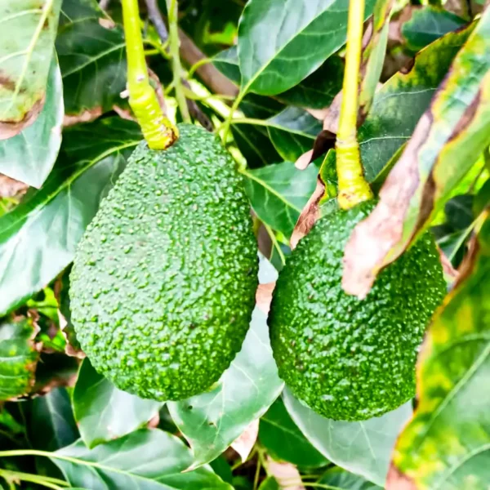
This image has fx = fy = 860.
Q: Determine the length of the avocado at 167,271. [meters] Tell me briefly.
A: close to 0.104 m
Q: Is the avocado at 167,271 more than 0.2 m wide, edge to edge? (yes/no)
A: no
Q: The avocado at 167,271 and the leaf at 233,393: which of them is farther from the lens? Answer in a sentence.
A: The leaf is deeper.
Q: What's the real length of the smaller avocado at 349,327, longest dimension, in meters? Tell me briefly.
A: Around 0.080 m, longest side.
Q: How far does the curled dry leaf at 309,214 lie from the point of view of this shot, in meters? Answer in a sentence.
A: Its depth is about 0.362 m.
